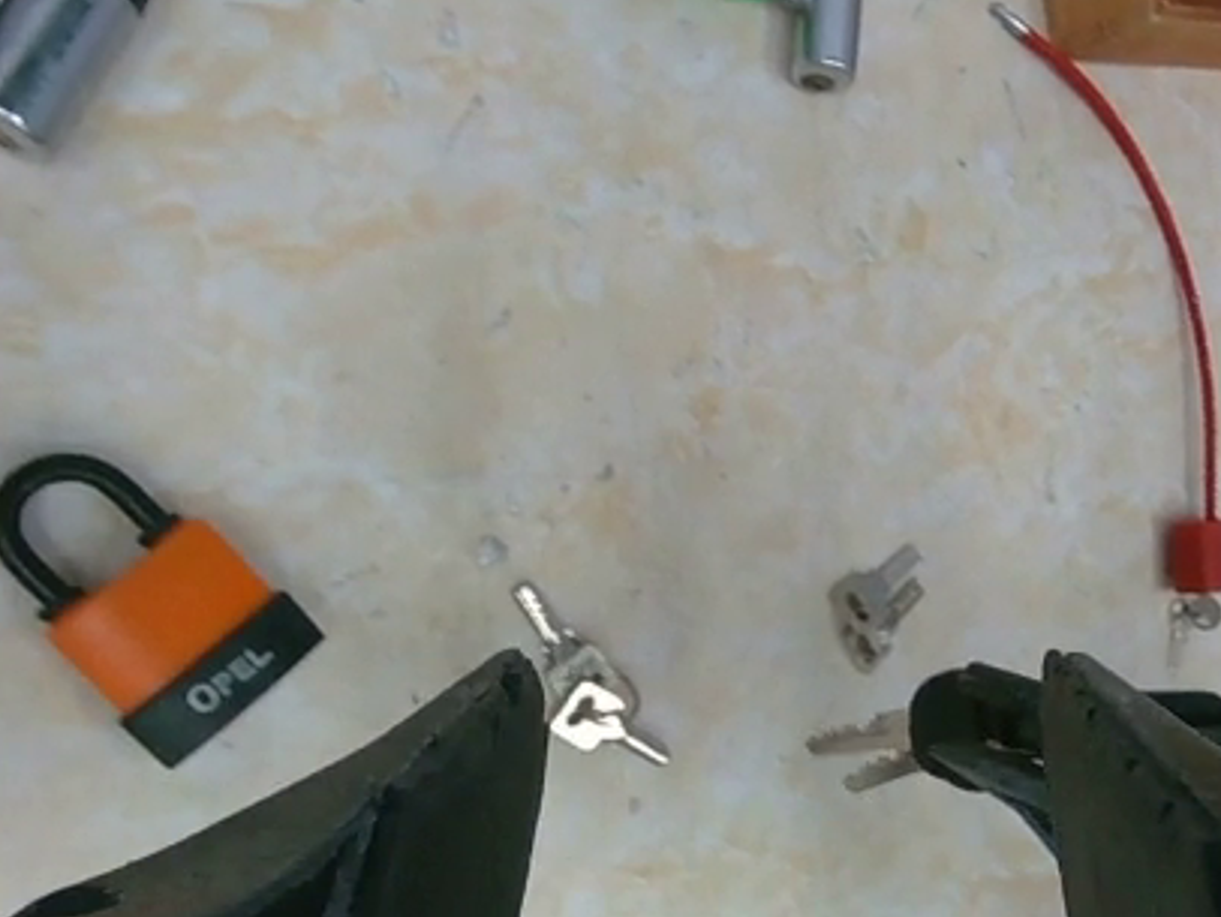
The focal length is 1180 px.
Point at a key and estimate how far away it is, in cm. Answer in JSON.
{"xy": [587, 720], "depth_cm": 34.5}
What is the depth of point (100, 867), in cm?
27.5
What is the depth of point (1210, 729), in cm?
22.5
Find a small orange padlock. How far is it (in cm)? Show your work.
Position in the image: (187, 638)
Edge pixels: (34, 463), (246, 705)
Apparent size = √((246 − 34)² + (705 − 463)²) = 322 px
Real size ≈ 7.1 cm
Distance = focal length × real size ÷ apparent size = 1180 × 7.1 ÷ 322 = 26.0 cm
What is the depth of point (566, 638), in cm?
34.4
